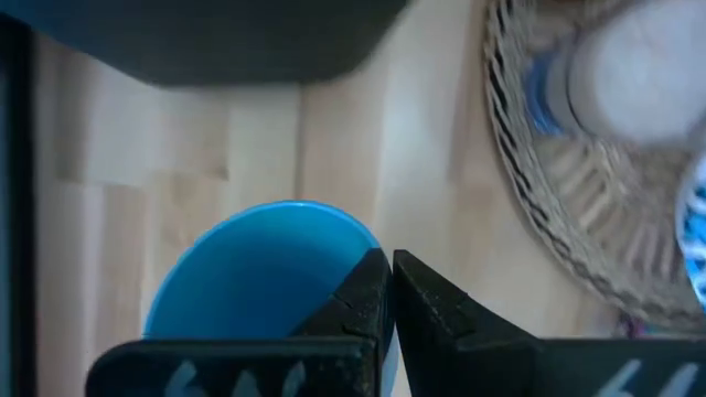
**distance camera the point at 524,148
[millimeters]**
231 mm

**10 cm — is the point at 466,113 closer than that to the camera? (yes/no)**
No

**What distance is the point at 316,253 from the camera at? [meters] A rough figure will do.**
0.13 m

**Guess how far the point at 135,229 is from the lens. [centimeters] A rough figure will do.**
20 cm

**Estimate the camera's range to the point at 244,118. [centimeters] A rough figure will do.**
20 cm

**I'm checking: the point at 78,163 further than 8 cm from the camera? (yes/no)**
Yes

